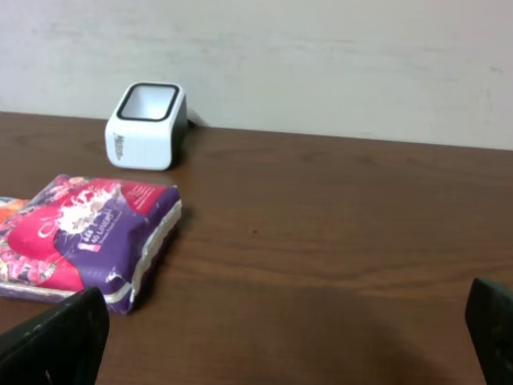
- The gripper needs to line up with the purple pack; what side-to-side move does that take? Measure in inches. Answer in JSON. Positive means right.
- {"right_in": -6.2}
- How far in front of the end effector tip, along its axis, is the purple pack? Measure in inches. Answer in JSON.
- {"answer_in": 6.4}
